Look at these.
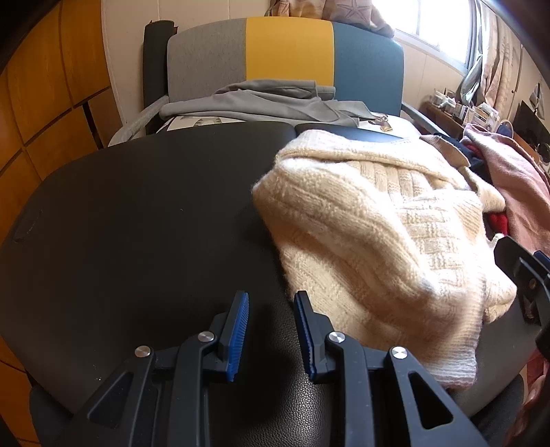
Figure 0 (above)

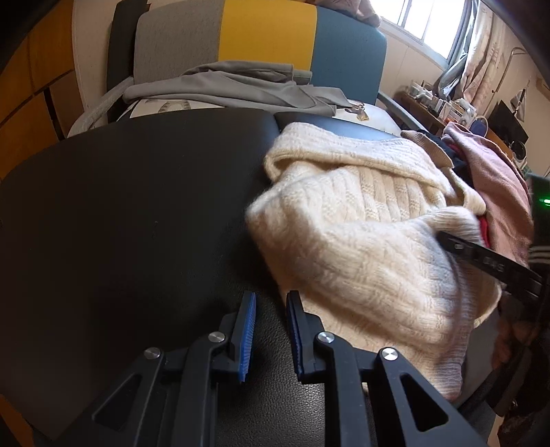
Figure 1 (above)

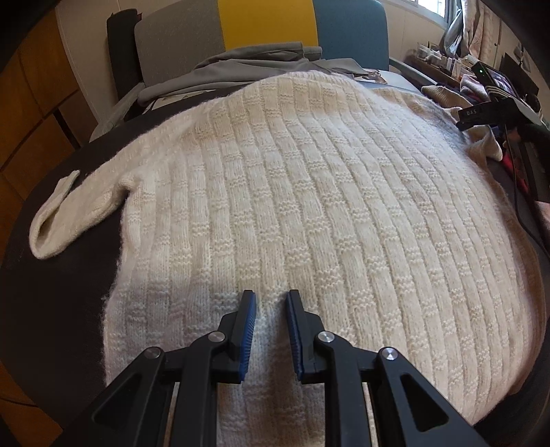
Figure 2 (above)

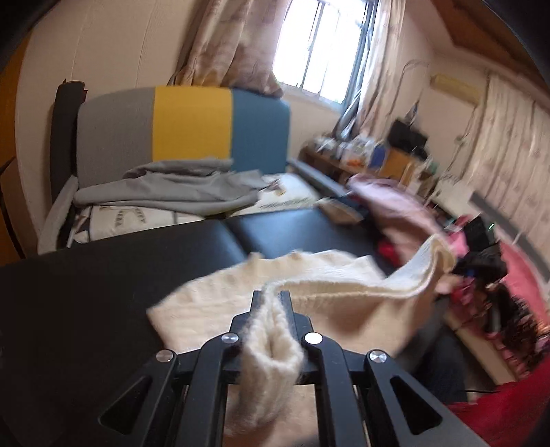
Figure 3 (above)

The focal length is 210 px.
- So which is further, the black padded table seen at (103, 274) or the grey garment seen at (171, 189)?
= grey garment
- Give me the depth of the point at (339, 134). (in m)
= 1.571
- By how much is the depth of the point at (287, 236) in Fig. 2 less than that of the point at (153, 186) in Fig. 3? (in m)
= 0.550
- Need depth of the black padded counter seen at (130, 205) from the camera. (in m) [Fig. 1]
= 0.199
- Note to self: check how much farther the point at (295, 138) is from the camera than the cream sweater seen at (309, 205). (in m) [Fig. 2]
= 0.040
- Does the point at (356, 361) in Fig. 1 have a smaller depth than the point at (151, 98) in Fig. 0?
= yes
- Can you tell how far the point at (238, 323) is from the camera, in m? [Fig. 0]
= 0.092
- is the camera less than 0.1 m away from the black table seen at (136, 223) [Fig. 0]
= no
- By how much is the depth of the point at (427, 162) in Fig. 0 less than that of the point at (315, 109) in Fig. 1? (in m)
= 0.339
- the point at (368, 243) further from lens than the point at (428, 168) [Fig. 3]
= no
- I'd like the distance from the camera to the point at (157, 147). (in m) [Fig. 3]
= 0.762
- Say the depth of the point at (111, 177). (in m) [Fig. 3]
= 0.696
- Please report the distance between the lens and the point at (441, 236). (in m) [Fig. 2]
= 0.126
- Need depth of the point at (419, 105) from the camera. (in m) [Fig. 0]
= 0.938
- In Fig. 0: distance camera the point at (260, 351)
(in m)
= 0.142
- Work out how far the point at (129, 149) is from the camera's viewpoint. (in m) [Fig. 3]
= 0.696
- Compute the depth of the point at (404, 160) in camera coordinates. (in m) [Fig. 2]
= 0.168
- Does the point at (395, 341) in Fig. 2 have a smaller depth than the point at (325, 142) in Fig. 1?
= yes
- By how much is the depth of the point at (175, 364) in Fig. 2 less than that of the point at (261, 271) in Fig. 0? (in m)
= 0.124
